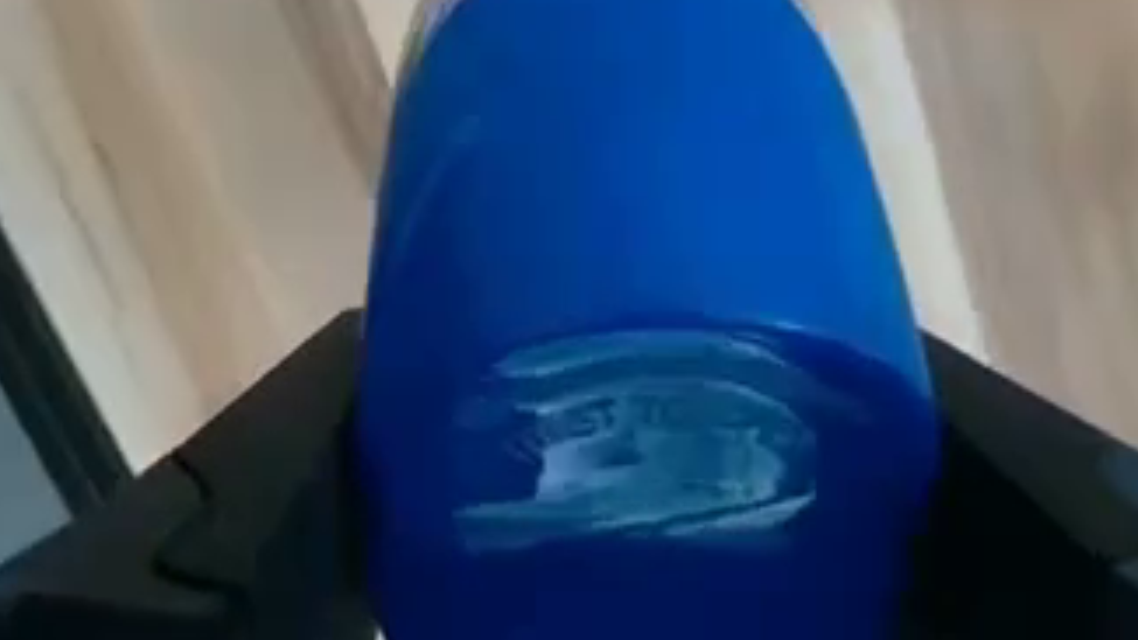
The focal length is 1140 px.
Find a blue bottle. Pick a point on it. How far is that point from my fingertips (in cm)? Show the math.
Where the fingertips would meet: pixel (612, 350), depth ≈ 10.9 cm
Blue bottle: pixel (646, 421), depth ≈ 7.2 cm
Forward = object depth - fingertip depth = 7.2 - 10.9 = -3.7 cm
Right of the fingertips ≈ -0.1 cm
Down from the fingertips ≈ -0.2 cm
Total distance = √(forward² + right² + down²) = √((-3.7)² + (-0.1)² + (-0.2)²) = 3.7 cm
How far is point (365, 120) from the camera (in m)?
0.216
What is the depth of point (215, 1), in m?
0.212
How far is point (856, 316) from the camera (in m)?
0.073
